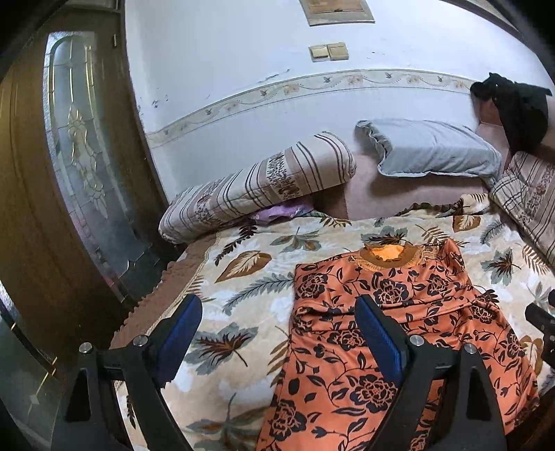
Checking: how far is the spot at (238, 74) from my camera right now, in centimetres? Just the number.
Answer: 79.0
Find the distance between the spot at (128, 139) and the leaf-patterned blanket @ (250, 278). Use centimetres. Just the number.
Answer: 98.6
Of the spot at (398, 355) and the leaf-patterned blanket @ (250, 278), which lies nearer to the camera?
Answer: spot at (398, 355)
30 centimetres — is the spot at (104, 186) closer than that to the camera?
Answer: No
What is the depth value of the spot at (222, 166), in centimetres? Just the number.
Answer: 105.1
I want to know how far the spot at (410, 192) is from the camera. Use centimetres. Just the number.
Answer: 63.3
